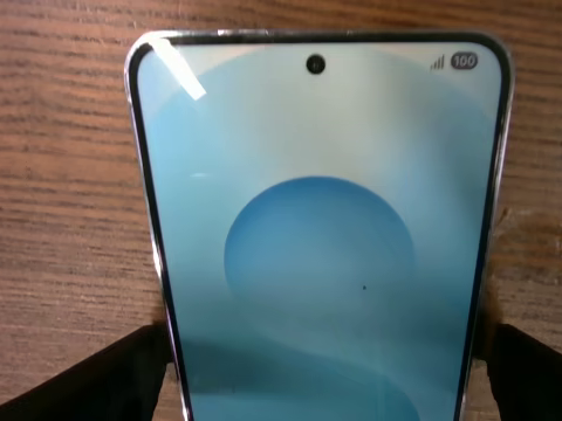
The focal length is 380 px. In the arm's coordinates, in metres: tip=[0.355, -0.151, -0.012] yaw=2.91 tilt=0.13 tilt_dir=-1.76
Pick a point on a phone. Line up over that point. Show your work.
Phone: at (321, 136)
Where the gripper would land: (327, 345)
Gap right in the picture ≈ -0.002 m
Gap up in the picture ≈ 0.052 m
Picture right, in the arm's axes = (cos(yaw), sin(yaw)) = (cos(2.91), sin(2.91)) = (-0.973, 0.230)
Picture up, in the arm's axes = (-sin(yaw), cos(yaw)) = (-0.230, -0.973)
Move = gap right × picture right + gap up × picture up = -0.002 × (-0.973, 0.230) + 0.052 × (-0.230, -0.973) = (-0.010, -0.051) m
Goal = tip + move = (0.355, -0.151) + (-0.010, -0.051) = (0.345, -0.202) m
Length of the move = √((-0.010)² + (-0.051)²) = 0.052 m
Already lined up (within 0.02 m)? 0.052 ≥ 0.02, so no
